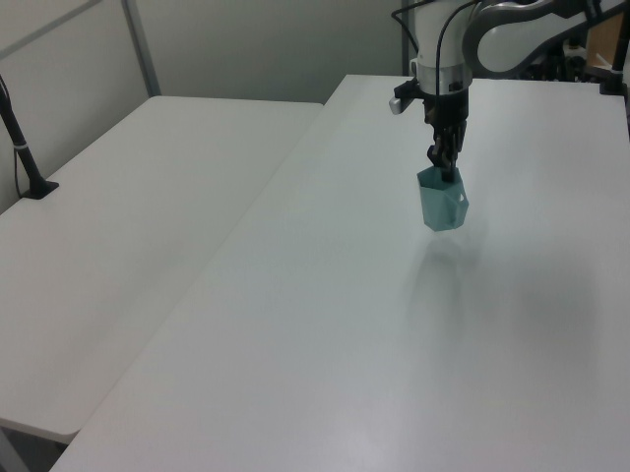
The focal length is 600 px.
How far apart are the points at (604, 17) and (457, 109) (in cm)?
26.5
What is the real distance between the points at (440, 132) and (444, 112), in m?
0.038
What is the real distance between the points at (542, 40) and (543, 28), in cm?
1.7
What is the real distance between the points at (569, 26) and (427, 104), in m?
0.266
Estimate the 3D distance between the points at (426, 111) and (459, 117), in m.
0.056
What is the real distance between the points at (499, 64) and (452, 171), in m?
0.289
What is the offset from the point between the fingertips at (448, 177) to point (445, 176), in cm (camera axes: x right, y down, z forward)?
-0.9, 0.0, -1.5
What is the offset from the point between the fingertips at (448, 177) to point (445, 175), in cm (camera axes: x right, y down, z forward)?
-0.9, -0.2, -1.6
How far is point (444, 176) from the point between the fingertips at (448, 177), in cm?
1.9
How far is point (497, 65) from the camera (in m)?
0.843
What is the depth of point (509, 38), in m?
0.821
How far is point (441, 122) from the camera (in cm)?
102.0
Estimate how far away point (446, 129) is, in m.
1.033
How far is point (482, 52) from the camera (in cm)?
83.9
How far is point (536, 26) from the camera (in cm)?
81.3
